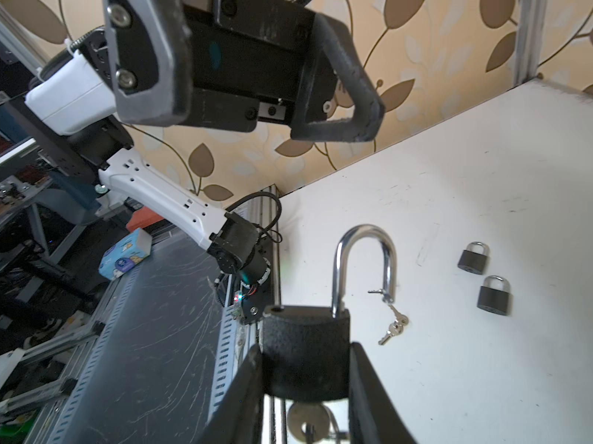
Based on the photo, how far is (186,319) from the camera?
0.562 metres

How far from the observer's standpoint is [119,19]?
100 millimetres

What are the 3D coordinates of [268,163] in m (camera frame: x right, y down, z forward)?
(-0.079, -0.164, 0.740)

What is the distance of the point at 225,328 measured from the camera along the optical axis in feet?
1.638

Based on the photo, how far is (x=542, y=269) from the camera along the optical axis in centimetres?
32.9

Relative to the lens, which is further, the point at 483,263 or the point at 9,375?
the point at 9,375

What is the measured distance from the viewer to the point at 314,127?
0.145 meters

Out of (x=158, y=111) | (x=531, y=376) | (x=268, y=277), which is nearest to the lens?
(x=158, y=111)

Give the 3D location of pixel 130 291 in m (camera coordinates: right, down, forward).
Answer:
(-0.473, 0.186, 0.739)

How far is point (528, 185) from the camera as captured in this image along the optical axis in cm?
41.3

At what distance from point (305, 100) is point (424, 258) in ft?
1.181

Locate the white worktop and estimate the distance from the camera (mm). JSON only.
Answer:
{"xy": [519, 192], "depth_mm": 413}

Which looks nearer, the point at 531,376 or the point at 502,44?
the point at 531,376

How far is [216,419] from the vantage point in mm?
63

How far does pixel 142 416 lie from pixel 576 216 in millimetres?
767

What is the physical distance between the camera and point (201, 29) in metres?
0.126

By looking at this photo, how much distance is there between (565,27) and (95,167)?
93.7cm

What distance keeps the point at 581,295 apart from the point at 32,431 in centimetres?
99.4

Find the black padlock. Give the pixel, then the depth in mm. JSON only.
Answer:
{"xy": [305, 346], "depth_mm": 88}
